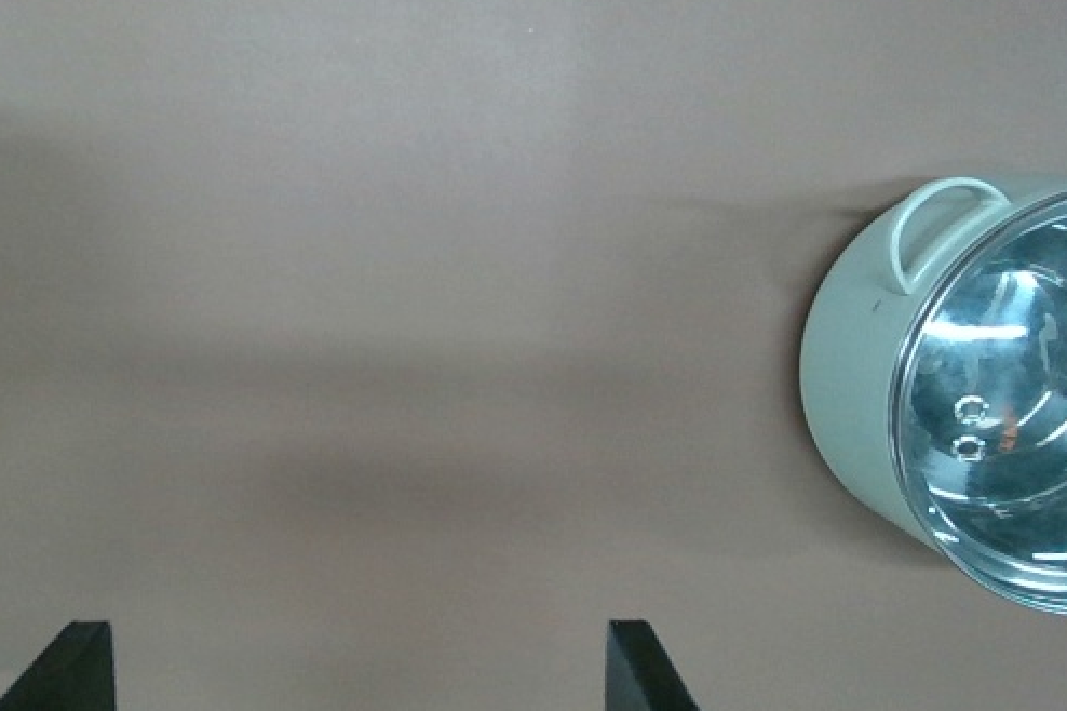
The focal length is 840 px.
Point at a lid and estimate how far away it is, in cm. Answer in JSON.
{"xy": [996, 411], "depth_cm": 55.0}
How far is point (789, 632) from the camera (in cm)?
61.9
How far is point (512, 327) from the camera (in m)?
0.586
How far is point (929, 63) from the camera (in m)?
0.555
